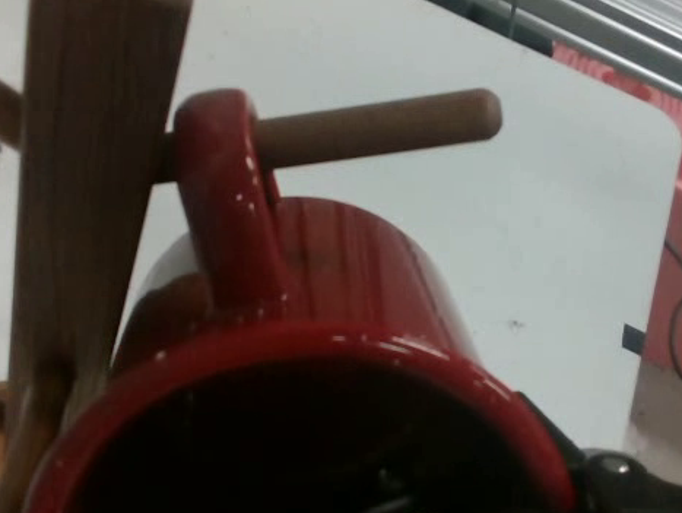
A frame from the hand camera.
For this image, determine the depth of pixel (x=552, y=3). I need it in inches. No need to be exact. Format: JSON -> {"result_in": 32}
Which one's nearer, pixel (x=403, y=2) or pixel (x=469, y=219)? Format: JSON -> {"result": "pixel (x=469, y=219)"}
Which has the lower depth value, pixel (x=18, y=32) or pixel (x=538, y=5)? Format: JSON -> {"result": "pixel (x=18, y=32)"}
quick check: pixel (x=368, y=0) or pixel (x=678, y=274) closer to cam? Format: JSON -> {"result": "pixel (x=368, y=0)"}
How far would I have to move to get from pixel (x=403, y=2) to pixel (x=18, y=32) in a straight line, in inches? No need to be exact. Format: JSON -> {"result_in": 10}
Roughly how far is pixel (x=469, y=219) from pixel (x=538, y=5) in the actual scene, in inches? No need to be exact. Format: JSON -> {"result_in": 14}
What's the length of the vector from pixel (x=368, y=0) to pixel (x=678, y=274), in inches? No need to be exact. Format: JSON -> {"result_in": 25}
